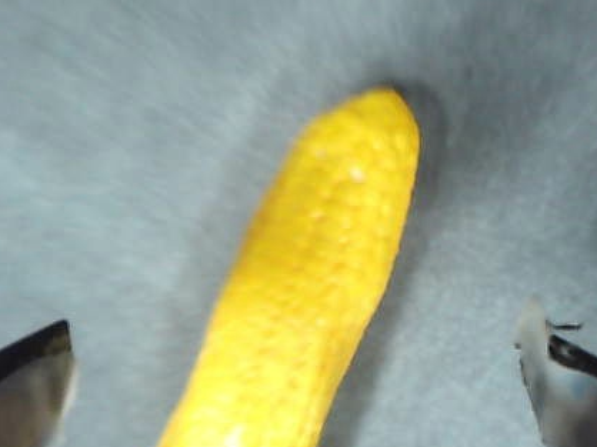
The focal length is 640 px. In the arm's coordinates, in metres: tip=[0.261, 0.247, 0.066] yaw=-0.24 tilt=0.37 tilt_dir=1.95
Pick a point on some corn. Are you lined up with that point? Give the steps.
Corn: pixel (293, 319)
Where the gripper would land: (323, 316)
Gap right in the picture ≈ -0.007 m
Gap up in the picture ≈ -0.001 m
Picture right, in the arm's axes = (cos(yaw), sin(yaw)) = (cos(-0.24), sin(-0.24)) = (0.971, -0.238)
Picture up, in the arm's axes = (-sin(yaw), cos(yaw)) = (0.238, 0.971)
Move = gap right × picture right + gap up × picture up = -0.007 × (0.971, -0.238) + (-0.001) × (0.238, 0.971) = (-0.007, 0.001) m
Target = tip + move = (0.261, 0.247) + (-0.007, 0.001) = (0.254, 0.248) m
Distance to move = √((-0.007)² + 0.001²) = 0.007 m
Lined up (within 0.02 m)? 0.007 < 0.02, so yes
